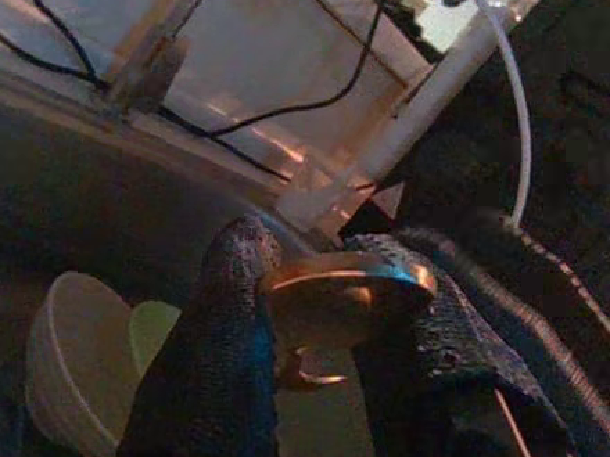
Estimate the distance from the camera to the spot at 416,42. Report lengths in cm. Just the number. 70.2
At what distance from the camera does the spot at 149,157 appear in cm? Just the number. 48.7
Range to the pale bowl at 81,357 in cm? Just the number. 40.7
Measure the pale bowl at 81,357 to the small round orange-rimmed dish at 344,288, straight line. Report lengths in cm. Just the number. 38.4
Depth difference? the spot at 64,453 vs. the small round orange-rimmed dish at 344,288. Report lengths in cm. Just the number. 31.2
